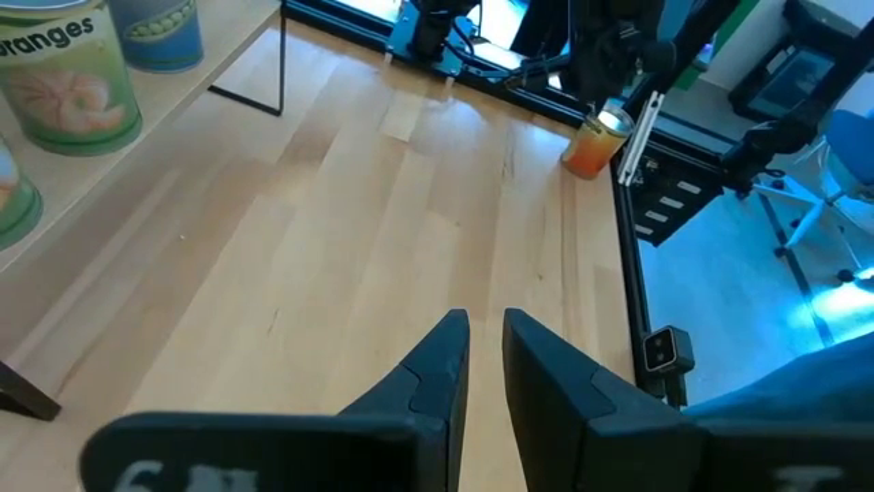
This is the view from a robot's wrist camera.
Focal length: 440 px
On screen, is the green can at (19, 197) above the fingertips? Yes.
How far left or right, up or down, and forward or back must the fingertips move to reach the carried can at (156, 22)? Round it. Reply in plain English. 22 cm left, 10 cm up and 27 cm forward from the fingertips.
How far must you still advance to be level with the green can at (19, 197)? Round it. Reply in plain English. About 14 cm, forward only.
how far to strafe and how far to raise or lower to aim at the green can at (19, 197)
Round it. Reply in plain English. 24 cm left and 0 cm up, roughly.
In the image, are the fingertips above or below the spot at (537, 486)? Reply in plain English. The fingertips appear above the spot at (537, 486) in the image.
